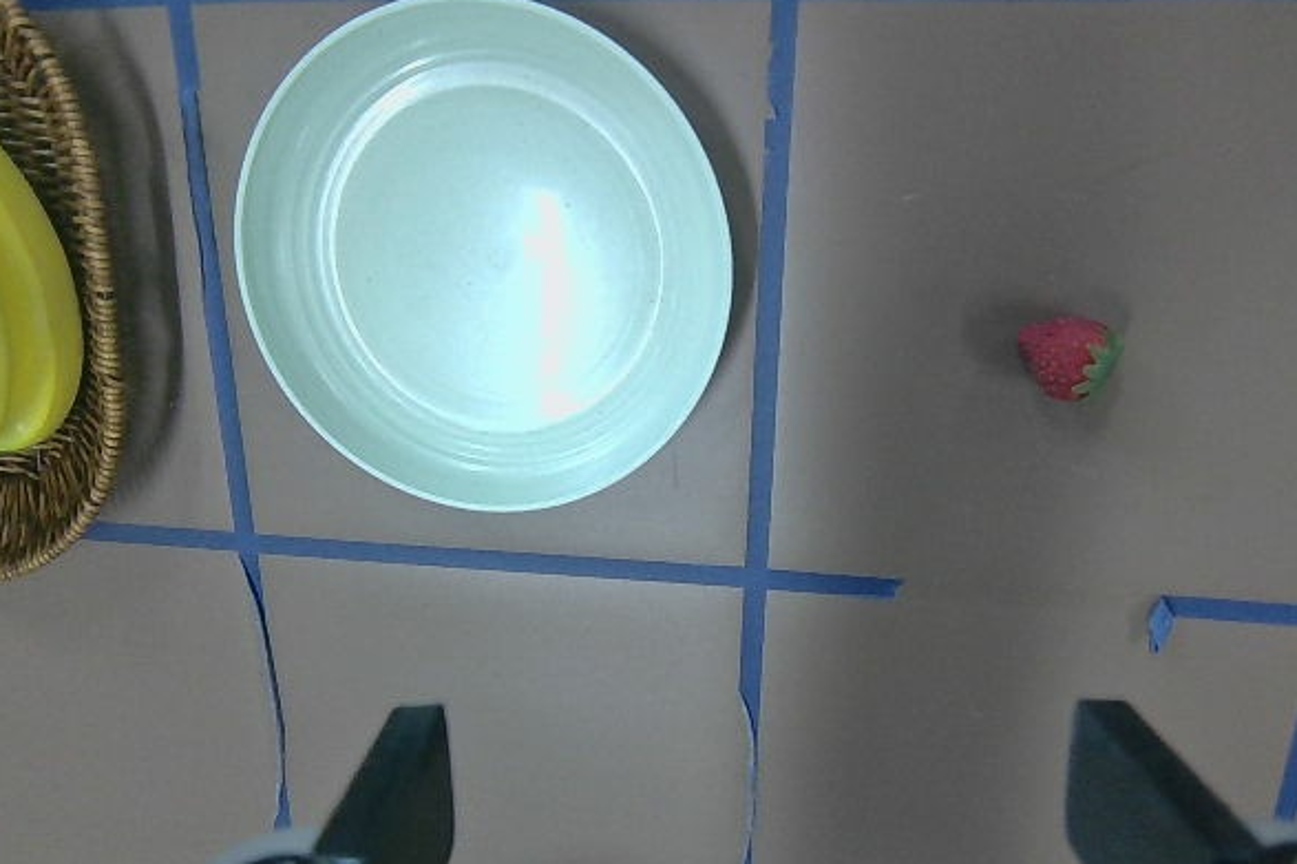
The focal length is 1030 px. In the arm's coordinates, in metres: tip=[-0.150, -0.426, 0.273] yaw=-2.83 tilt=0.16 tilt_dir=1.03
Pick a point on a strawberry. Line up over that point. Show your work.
Strawberry: pixel (1070, 352)
Going straight down, the gripper lands at: (806, 364)
Error right in the image ~ 0.095 m
Error up in the image ~ 0.011 m
Image right, in the arm's axes = (cos(yaw), sin(yaw)) = (cos(-2.83), sin(-2.83)) = (-0.952, -0.307)
Image up, in the arm's axes = (-sin(yaw), cos(yaw)) = (0.307, -0.952)
Move = error right * image right + error up * image up = 0.095 * (-0.952, -0.307) + 0.011 * (0.307, -0.952) = (-0.087, -0.040) m
New position = tip + move = (-0.150, -0.426) + (-0.087, -0.040) = (-0.237, -0.466) m
Distance to move = sqrt((-0.087)**2 + (-0.040)**2) = 0.096 m
Lined up before the move (within 0.02 m)? 0.096 >= 0.02, so no
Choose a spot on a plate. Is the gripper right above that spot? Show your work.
Plate: pixel (484, 268)
Going straight down, the gripper lands at: (806, 364)
Error right in the image ~ -0.129 m
Error up in the image ~ 0.040 m
Image right, in the arm's axes = (cos(yaw), sin(yaw)) = (cos(-2.83), sin(-2.83)) = (-0.952, -0.307)
Image up, in the arm's axes = (-sin(yaw), cos(yaw)) = (0.307, -0.952)
Move = error right * image right + error up * image up = -0.129 * (-0.952, -0.307) + 0.040 * (0.307, -0.952) = (0.135, 0.002) m
New position = tip + move = (-0.150, -0.426) + (0.135, 0.002) = (-0.015, -0.424) m
Distance to move = sqrt(0.135**2 + 0.002**2) = 0.135 m
Lined up (within 0.02 m)? 0.135 >= 0.02, so no
